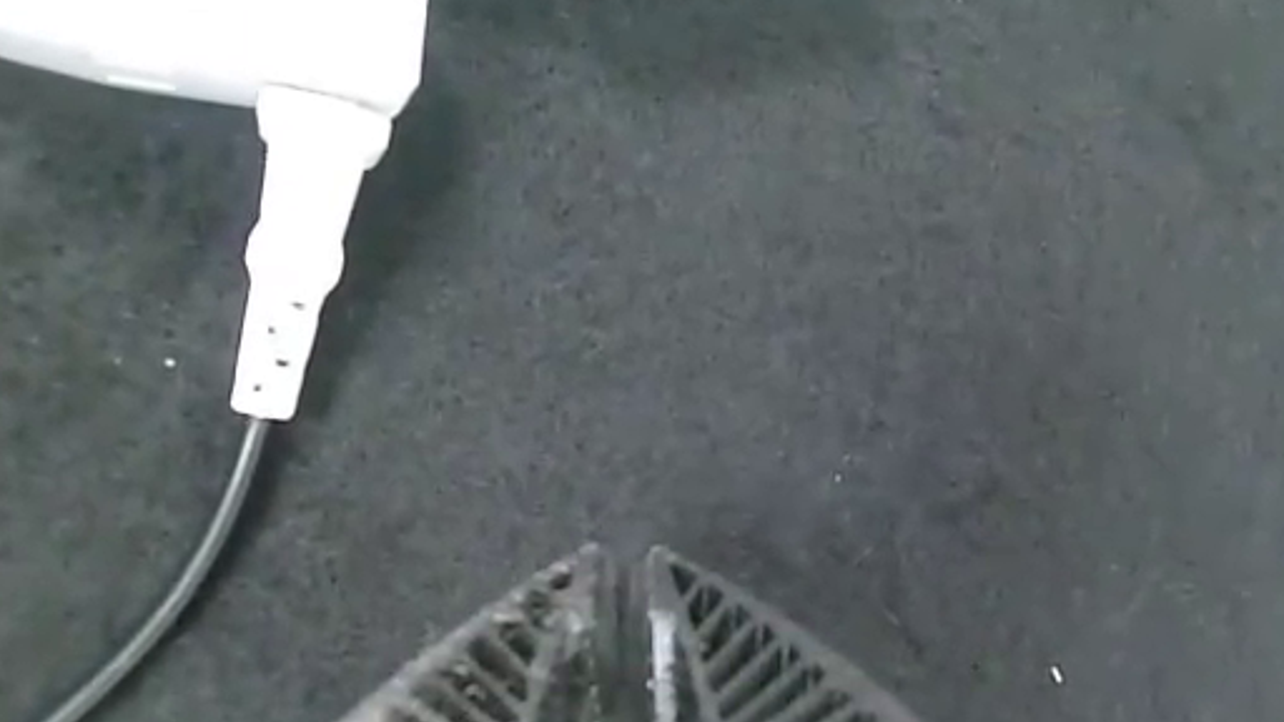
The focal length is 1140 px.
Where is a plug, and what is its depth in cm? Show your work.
Location: (299, 277)
Edge pixels: (263, 417), (327, 100)
Apparent size = sqrt((327 - 263)^2 + (417 - 100)^2) = 323 px
Actual size ≈ 3.8 cm
Depth = focal length * actual size / apparent size = 1140 * 3.8 / 323 = 13.4 cm
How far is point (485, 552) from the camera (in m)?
0.150
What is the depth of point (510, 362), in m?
0.154
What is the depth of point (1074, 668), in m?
0.183
